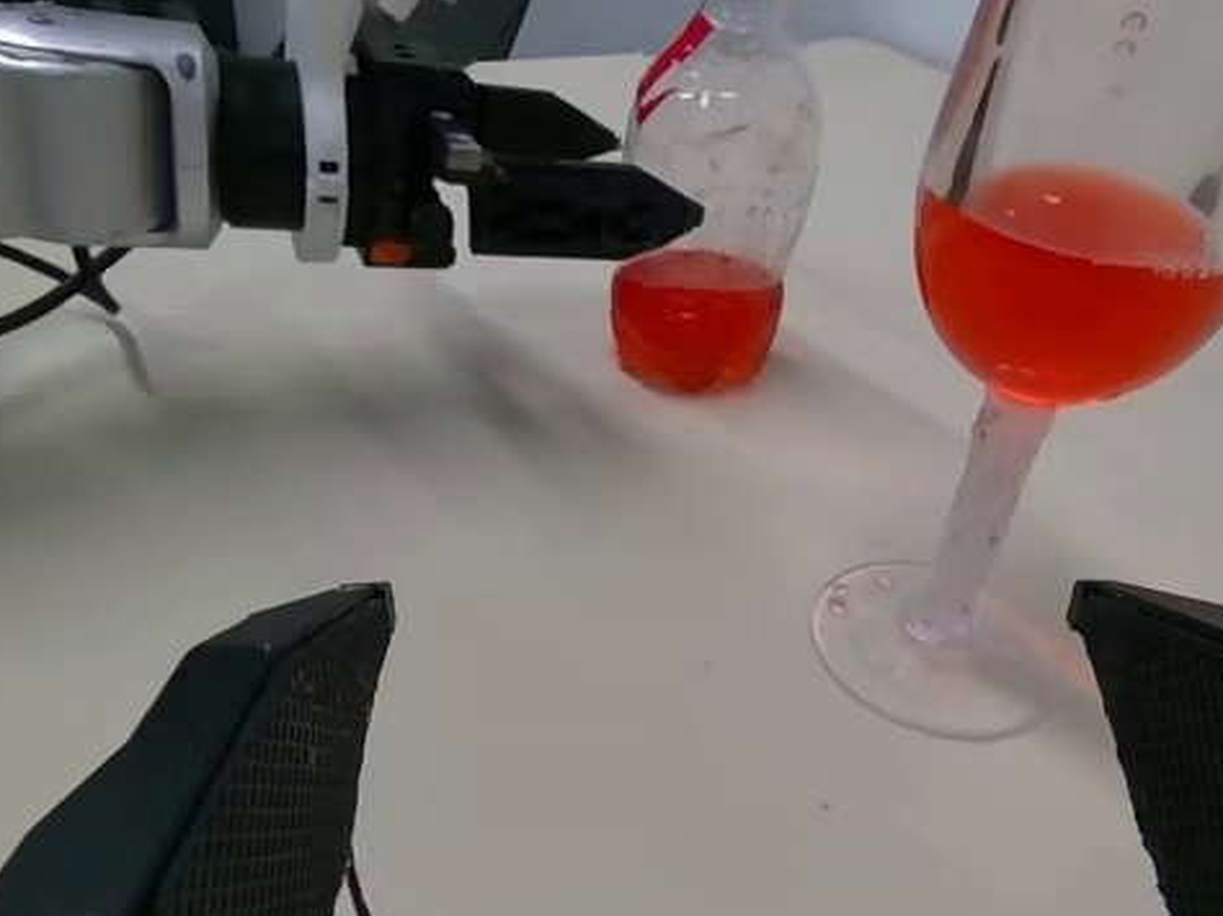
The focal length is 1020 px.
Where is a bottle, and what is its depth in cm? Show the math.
Pixel: (726, 114)
Endpoints: (628, 144), (812, 170)
Apparent size = √((812 − 628)² + (170 − 144)²) = 186 px
Actual size ≈ 6.4 cm
Depth = focal length × actual size / apparent size = 1020 × 6.4 / 186 = 35.1 cm
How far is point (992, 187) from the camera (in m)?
0.193
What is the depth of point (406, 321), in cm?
41.2
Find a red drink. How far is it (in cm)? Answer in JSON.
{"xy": [1074, 285], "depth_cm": 18.9}
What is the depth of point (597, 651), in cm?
27.2
